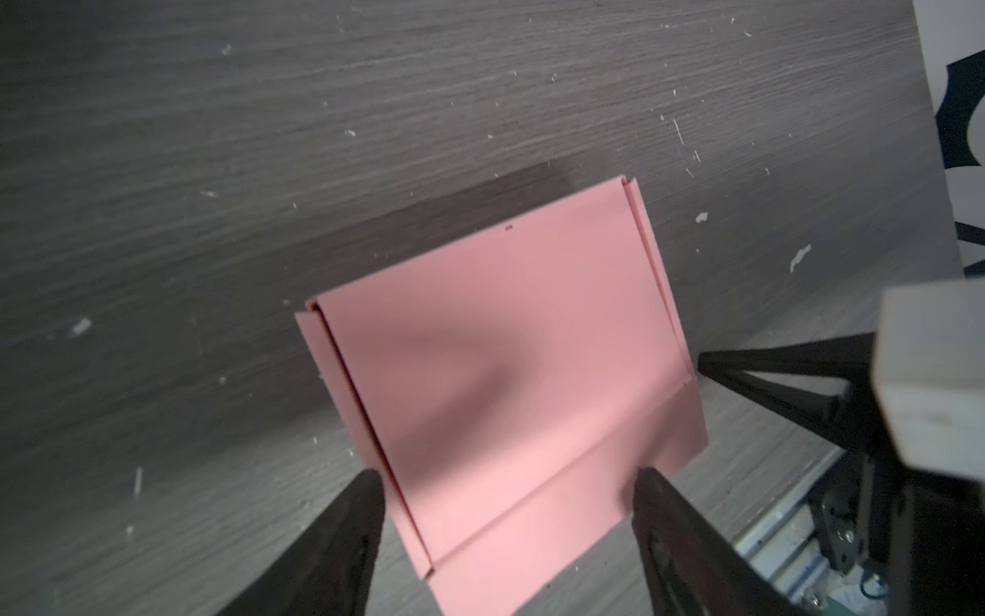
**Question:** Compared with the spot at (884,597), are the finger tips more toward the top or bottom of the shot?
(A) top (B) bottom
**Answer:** (A) top

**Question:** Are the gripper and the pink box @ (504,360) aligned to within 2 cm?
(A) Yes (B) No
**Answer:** (A) Yes

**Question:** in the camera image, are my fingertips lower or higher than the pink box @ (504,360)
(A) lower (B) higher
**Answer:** (A) lower

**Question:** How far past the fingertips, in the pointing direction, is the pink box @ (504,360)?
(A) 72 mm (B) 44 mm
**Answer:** (B) 44 mm

